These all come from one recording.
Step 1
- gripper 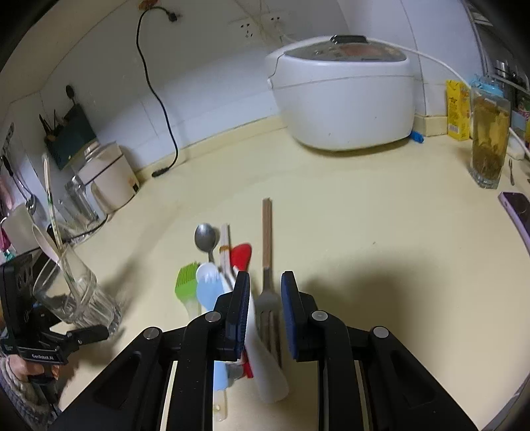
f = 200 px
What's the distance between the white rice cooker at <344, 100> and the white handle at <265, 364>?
~30.1 centimetres.
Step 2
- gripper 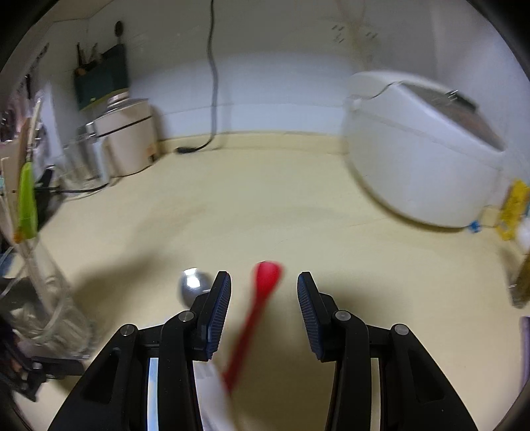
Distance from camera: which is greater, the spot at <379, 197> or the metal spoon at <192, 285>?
The spot at <379, 197>.
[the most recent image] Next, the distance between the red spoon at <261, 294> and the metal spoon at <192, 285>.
~6.2 centimetres.
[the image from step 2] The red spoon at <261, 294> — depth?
~17.5 centimetres.
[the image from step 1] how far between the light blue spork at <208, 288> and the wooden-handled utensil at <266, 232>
~9.4 centimetres.
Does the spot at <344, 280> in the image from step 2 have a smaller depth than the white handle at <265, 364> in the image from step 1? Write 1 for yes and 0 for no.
0
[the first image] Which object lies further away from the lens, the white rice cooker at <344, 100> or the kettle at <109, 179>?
The kettle.
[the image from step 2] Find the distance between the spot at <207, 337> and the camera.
~6.9 centimetres.
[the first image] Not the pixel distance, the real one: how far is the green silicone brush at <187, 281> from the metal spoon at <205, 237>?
~6.6 centimetres.
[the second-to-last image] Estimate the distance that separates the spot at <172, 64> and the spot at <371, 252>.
~65.4 centimetres.
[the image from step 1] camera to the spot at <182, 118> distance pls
~52.6 centimetres.
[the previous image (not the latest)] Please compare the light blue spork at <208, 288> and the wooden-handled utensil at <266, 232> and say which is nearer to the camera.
The light blue spork.
